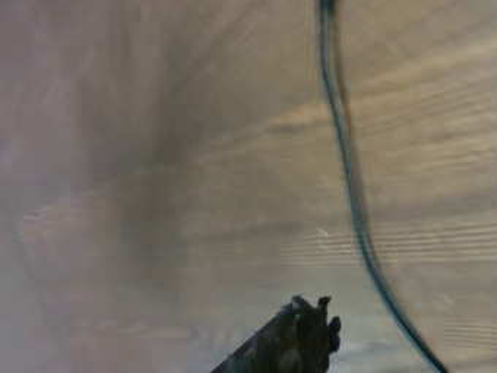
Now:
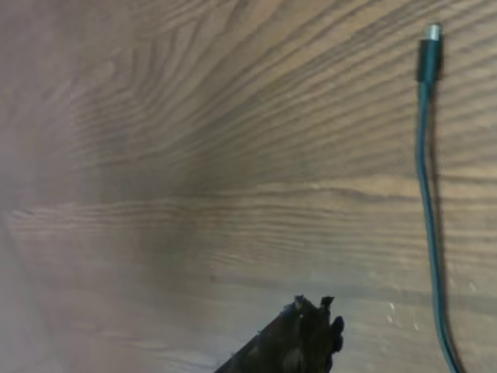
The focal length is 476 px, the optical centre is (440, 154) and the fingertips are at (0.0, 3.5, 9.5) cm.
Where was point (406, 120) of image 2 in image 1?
[313, 47]
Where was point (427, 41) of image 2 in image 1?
out of view
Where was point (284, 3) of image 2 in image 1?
out of view
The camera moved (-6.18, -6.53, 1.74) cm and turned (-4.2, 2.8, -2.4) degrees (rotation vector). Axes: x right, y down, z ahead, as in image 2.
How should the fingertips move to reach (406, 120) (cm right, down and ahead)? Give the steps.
Match in image 1: (313, 47)
Lens distortion: small
Without the rotation = (313, 47) rotated by (4.2, -2.8, 2.4) degrees = (290, 2)
Parallax in y = 2 - 120 = -118 px
Pixels from centre = 2 - 154 = -152 px
Depth = (focal length · move down - pixels from centre · move ahead) / parallax = (476 · (-6.53) - (-152) · 1.74) / (-118) = (-3108.28 - (-264.48)) / (-118) = -2843.8 / (-118) = 24.1 cm
Right of the camera = (x - centre x) · depth / focal length = (406 - 440) · 24.1 / 476 = -1.7 cm
Down from the camera = (y - centre y) · depth / focal length = (120 - 154) · 24.1 / 476 = -1.7 cm
Offset = (right, down, depth) - fingertips = (-1.7, -1.7, 24.1) - (0.0, 3.5, 9.5) = (-1.7, -5.2, 14.6) cm
Is that point where the fingertips would close? no
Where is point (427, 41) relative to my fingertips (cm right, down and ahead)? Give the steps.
Match in image 1: out of view, so can't triangulate
Estimated depth ≈ 22.1 cm
Right of the camera = (x - centre x) · depth / focal length = (427 - 440) · 22.1 / 476 = -0.6 cm
Down from the camera = (y - centre y) · depth / focal length = (41 - 154) · 22.1 / 476 = -5.2 cm
Offset = (right, down, depth) - fingertips = (-0.6, -5.2, 22.1) - (0.0, 3.5, 9.5) = (-0.6, -8.7, 12.6) cm
Is that point where the fingertips would close? no
